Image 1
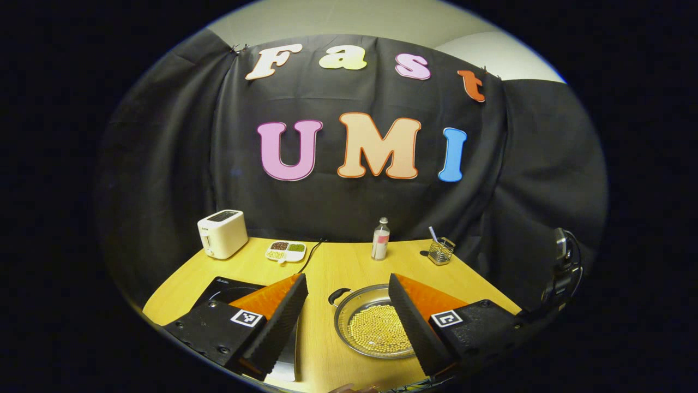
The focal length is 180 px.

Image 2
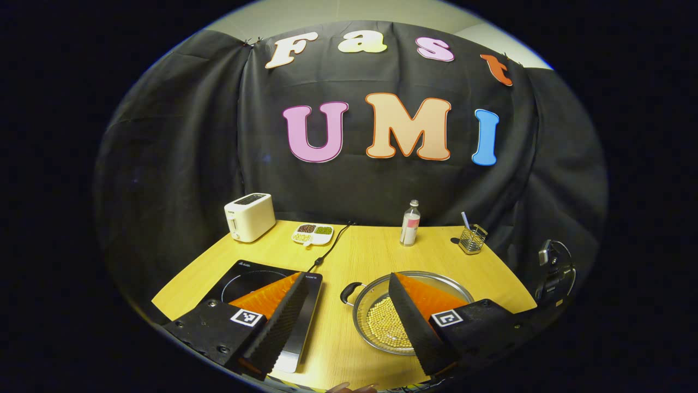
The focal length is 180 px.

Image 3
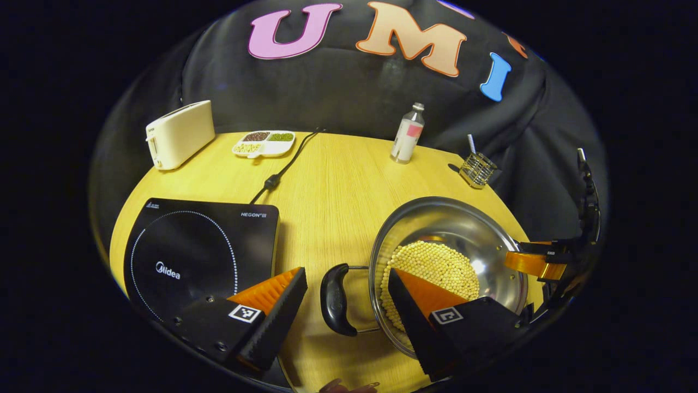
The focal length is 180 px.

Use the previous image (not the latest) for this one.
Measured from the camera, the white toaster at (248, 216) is 571 millimeters away.
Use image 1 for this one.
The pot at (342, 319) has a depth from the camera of 282 millimeters.
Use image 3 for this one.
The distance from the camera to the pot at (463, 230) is 236 millimeters.
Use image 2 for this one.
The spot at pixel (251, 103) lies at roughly 649 millimeters from the camera.
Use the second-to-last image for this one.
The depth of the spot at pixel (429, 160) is 632 millimeters.
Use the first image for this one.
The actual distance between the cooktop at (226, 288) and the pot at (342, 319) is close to 312 millimeters.
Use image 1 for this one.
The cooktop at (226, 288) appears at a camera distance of 320 millimeters.
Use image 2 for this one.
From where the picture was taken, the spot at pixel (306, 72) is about 567 millimeters away.
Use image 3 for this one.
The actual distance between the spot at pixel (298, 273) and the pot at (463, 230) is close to 250 millimeters.
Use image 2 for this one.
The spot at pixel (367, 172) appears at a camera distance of 702 millimeters.
